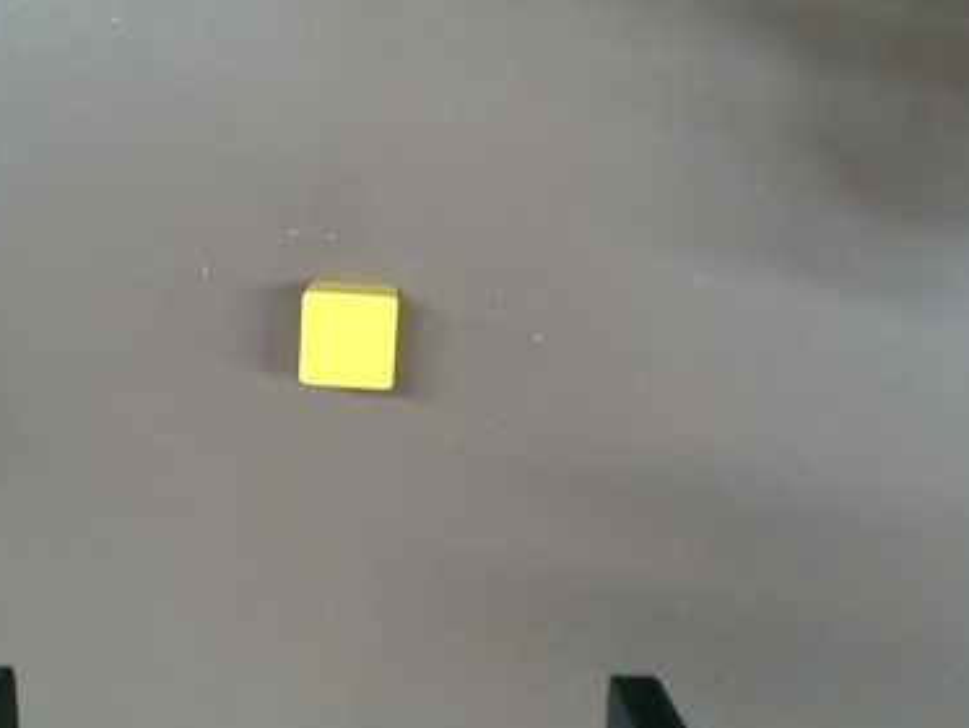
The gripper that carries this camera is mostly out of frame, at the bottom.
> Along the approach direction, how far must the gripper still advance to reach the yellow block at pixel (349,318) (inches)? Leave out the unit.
14.5
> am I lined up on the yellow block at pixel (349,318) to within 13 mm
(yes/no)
no
